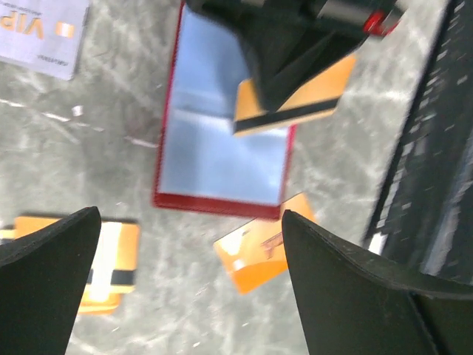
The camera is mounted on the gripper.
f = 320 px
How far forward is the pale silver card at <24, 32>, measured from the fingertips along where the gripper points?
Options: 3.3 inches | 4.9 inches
4.9 inches
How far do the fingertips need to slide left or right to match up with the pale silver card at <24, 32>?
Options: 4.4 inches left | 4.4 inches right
4.4 inches left
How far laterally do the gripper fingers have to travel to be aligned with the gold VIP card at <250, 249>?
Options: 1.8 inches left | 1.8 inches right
1.8 inches right
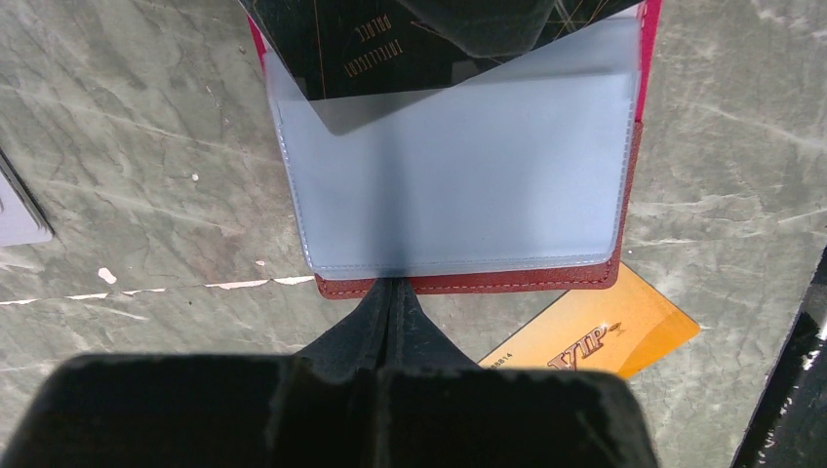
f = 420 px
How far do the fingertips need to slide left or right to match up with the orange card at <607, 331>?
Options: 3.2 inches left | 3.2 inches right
3.2 inches right
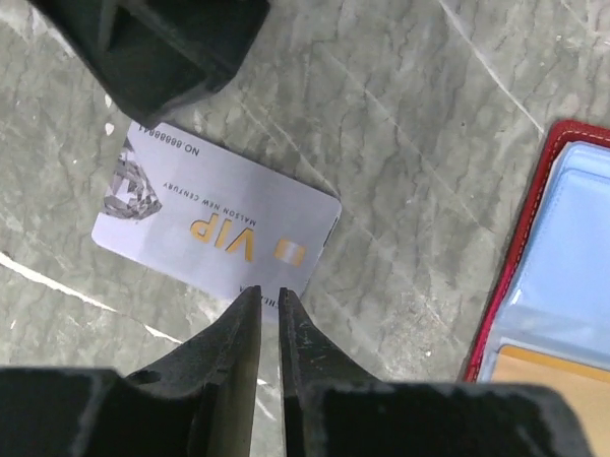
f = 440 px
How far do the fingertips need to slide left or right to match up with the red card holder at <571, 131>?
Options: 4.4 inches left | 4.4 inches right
4.4 inches right
